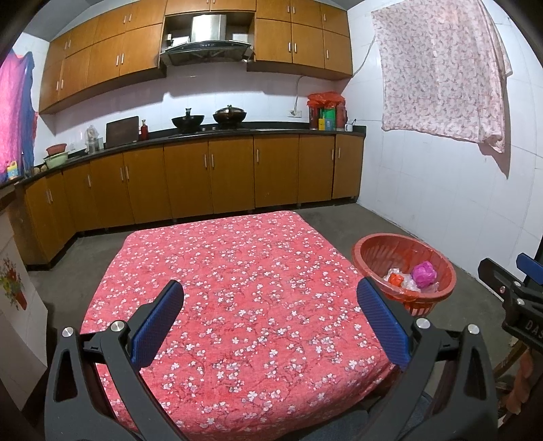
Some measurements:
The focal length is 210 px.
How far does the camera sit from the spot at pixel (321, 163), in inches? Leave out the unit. 73.8
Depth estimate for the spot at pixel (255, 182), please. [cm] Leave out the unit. 177.9
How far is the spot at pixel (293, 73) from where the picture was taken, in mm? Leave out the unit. 1882
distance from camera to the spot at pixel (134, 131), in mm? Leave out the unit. 1664
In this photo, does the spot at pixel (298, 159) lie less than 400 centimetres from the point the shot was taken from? yes
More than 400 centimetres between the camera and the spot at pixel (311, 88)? no
